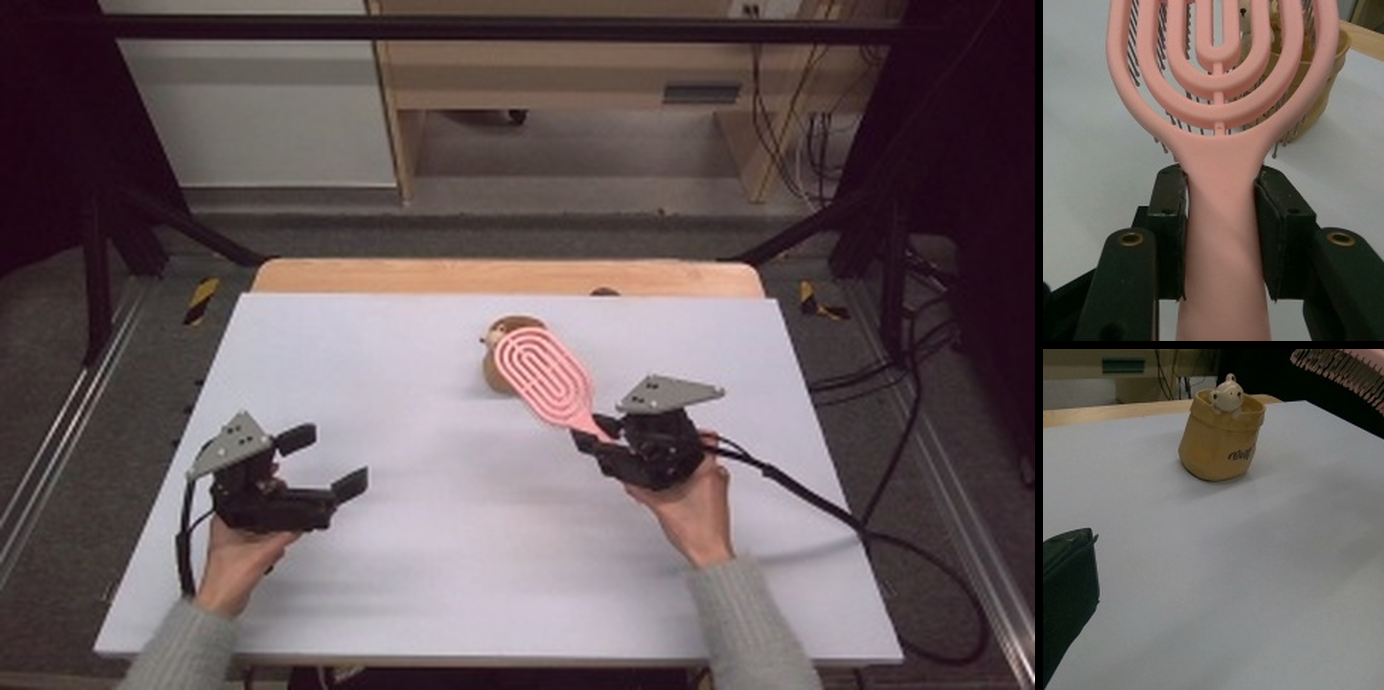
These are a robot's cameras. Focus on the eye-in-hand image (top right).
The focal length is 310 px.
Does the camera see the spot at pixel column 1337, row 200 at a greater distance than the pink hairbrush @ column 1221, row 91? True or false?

true

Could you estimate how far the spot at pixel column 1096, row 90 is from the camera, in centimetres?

approx. 31.0 cm

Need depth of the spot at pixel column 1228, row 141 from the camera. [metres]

approx. 0.090 m

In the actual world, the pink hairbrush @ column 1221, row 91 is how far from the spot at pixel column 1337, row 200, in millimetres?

approx. 169 mm

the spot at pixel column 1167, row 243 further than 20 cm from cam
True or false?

false

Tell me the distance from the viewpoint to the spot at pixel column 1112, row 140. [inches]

approx. 10.5 in

